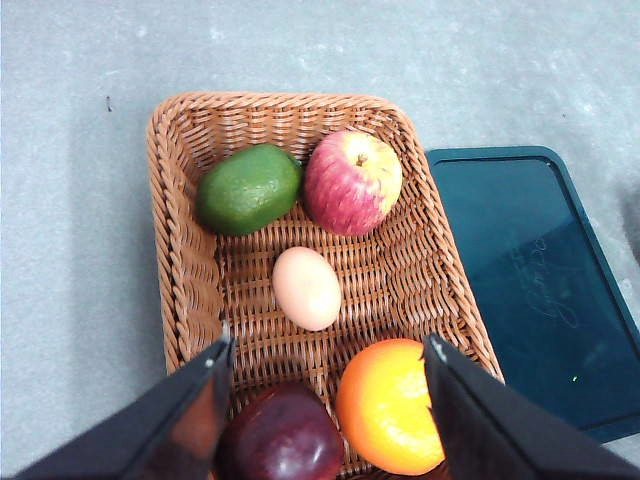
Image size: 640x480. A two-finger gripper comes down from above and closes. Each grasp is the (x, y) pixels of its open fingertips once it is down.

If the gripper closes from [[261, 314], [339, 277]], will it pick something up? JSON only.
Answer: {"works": true}

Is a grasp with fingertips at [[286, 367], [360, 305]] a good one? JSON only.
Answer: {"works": false, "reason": "slips"}

